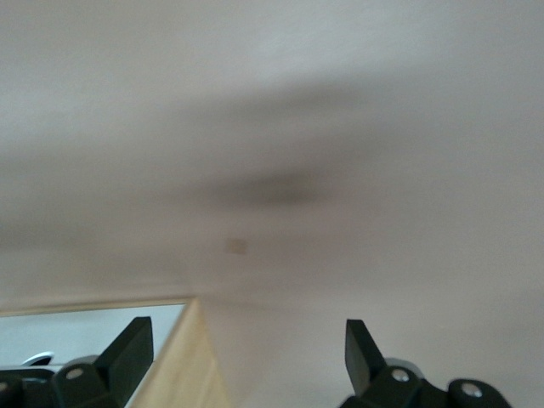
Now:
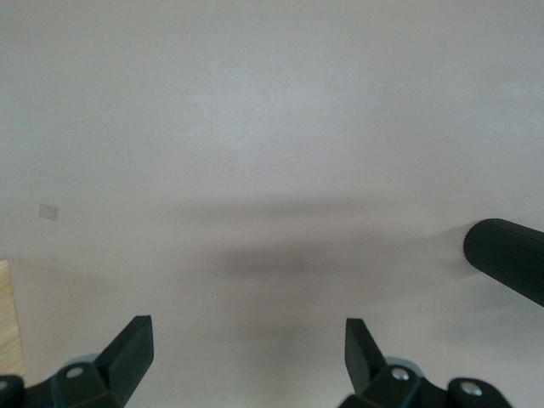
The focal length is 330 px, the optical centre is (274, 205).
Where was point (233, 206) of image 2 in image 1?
[485, 218]
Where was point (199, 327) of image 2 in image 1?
[424, 358]
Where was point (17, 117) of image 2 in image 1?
[188, 134]
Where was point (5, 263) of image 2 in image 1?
[196, 300]
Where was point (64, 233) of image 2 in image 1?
[258, 267]
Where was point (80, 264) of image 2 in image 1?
[279, 299]
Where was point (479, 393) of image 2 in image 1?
on the gripper
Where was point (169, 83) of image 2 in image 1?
[400, 52]
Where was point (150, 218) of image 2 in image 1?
[368, 243]
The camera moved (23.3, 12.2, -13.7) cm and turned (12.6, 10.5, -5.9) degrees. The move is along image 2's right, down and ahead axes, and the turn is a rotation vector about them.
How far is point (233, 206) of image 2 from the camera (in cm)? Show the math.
Same point in image 1: (485, 218)
Lens distortion: small
Corrected for the turn = (485, 218) rotated by (-12.6, -10.5, 5.9) degrees = (408, 306)
Disparity in x = 408 − 233 = 175 px
Pixels from centre = 408 − 274 = 134 px
Depth = (focal length × move right − pixels from centre × move ahead) / disparity = (330 × 23.3 − 134 × (-13.7)) / 175 = (7689 − (-1835.8)) / 175 = 9524.8 / 175 = 54.4 cm
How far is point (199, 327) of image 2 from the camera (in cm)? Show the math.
Same point in image 1: (424, 358)
Lens distortion: small
Corrected for the turn = (424, 358) rotated by (-12.6, -10.5, 5.9) degrees = (350, 457)
Disparity in x = 350 − 199 = 151 px
Pixels from centre = 350 − 274 = 76 px
Depth = (focal length × move right − pixels from centre × move ahead) / disparity = (330 × 23.3 − 76 × (-13.7)) / 151 = (7689 − (-1041.2)) / 151 = 8730.2 / 151 = 57.8 cm
